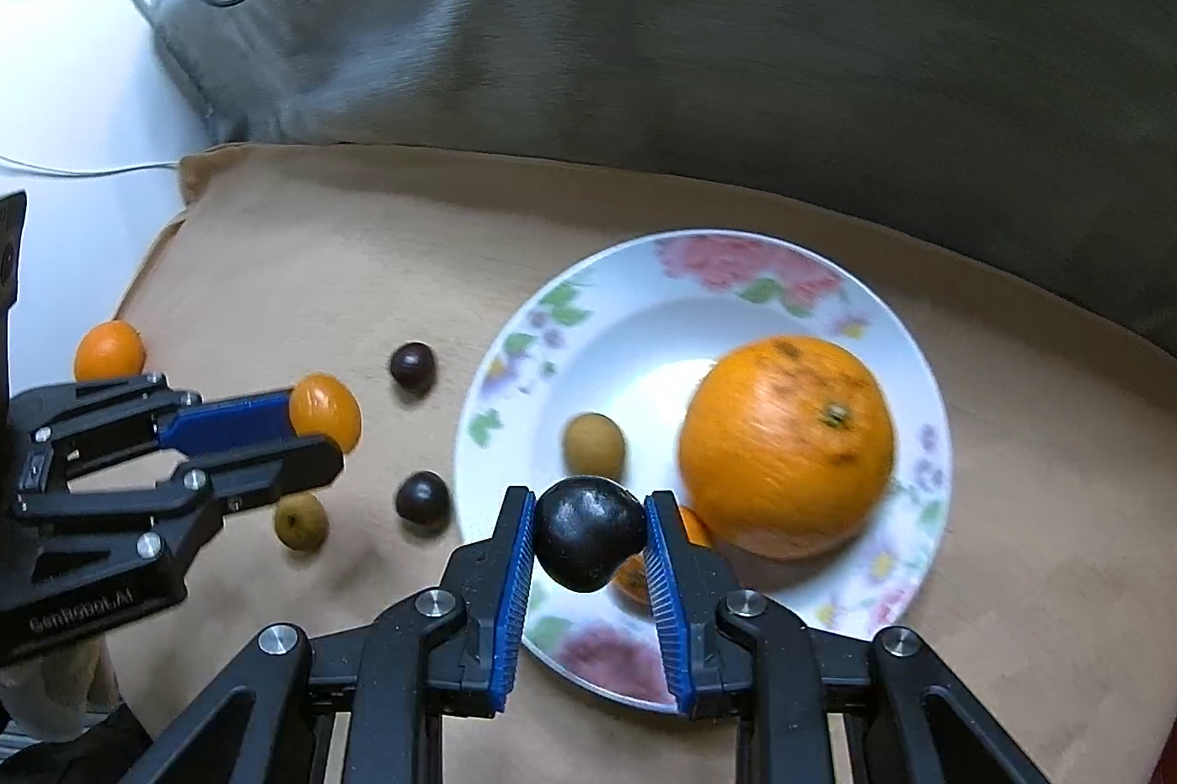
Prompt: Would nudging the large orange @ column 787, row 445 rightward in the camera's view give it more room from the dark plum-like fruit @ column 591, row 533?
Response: yes

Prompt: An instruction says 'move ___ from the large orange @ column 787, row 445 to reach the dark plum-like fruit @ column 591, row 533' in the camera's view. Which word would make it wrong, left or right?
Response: right

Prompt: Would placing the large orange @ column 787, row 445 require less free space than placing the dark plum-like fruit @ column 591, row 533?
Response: no

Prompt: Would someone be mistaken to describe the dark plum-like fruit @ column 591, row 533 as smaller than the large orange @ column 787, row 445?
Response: no

